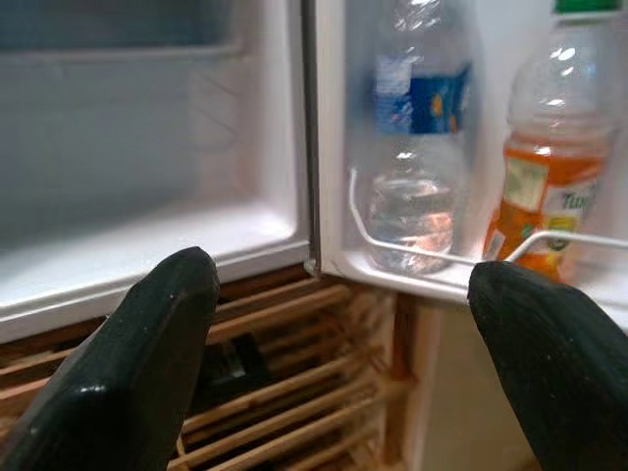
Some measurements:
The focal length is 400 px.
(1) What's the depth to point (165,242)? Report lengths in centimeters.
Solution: about 39.5 cm
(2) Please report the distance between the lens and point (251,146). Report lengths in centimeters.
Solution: about 45.0 cm
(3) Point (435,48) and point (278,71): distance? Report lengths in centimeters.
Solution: about 16.6 cm
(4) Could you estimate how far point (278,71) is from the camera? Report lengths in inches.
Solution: about 14.2 in
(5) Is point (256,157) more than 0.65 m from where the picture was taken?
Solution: no
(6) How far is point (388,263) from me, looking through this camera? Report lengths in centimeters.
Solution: about 30.1 cm
